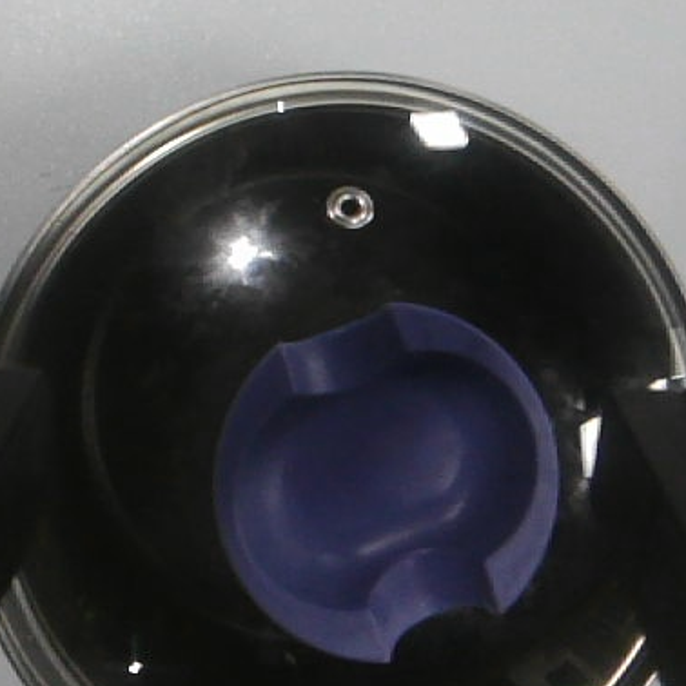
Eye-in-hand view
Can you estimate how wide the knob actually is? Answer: 6.1 cm.
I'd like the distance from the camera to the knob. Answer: 15.8 cm.
